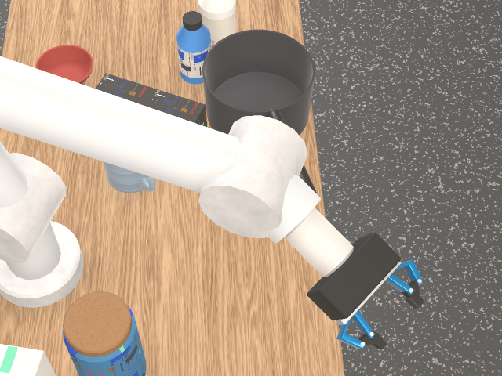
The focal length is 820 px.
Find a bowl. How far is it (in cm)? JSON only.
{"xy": [67, 63], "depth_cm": 136.6}
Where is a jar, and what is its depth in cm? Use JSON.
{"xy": [103, 337], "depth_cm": 92.9}
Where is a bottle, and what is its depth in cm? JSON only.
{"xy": [192, 47], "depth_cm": 127.7}
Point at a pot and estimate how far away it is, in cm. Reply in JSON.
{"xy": [259, 81], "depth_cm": 134.6}
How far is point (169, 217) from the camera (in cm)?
119.9
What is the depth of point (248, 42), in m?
1.30
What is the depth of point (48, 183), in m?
1.01
